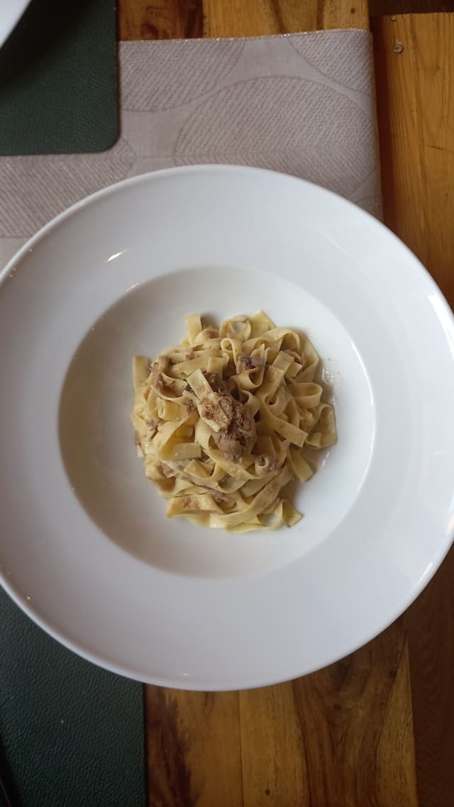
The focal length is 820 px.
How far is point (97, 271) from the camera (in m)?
0.402
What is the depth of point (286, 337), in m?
0.434
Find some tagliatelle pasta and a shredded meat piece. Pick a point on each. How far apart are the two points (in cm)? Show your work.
Tagliatelle pasta: at (232, 421), depth ≈ 40.8 cm
Shredded meat piece: at (228, 420), depth ≈ 40.7 cm
Gap in the image plane ≈ 0.2 cm
Depth gap = 40.8 - 40.7 = 0.1 cm
Straight-line distance = √(gap in the image plane² + depth gap²) = √(0.2² + 0.1²) = 0.2 cm
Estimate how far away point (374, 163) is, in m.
0.449
